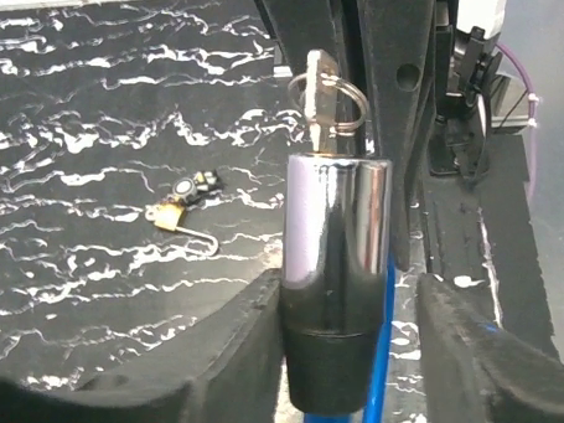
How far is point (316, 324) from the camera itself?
0.396 feet

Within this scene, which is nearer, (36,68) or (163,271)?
(163,271)

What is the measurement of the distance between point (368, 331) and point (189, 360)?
50mm

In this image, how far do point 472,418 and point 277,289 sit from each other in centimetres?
6.6

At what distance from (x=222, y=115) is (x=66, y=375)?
34.4cm

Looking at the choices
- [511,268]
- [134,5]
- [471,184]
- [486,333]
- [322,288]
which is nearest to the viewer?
[486,333]

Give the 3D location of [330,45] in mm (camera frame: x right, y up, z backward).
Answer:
(16, 53, -172)

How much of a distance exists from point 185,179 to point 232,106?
4.81 inches

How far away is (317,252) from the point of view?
0.117 metres

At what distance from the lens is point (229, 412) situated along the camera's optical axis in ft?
0.266

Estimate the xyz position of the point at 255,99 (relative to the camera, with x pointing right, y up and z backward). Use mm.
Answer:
(-31, 142, -699)

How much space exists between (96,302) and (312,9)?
1.725ft

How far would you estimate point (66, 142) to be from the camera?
716 millimetres

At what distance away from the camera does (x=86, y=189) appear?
26.84 inches

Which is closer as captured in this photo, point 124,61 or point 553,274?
point 553,274

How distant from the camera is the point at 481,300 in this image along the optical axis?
54.5 centimetres

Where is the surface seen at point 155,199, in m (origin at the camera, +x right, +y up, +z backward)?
(-0.146, 0.014, -0.661)

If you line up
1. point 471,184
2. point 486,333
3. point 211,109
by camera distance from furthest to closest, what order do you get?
point 211,109 > point 471,184 > point 486,333

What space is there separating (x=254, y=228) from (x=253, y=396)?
1.725ft

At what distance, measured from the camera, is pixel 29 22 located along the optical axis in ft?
2.677

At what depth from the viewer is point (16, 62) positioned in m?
0.786

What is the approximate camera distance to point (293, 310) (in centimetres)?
12.3
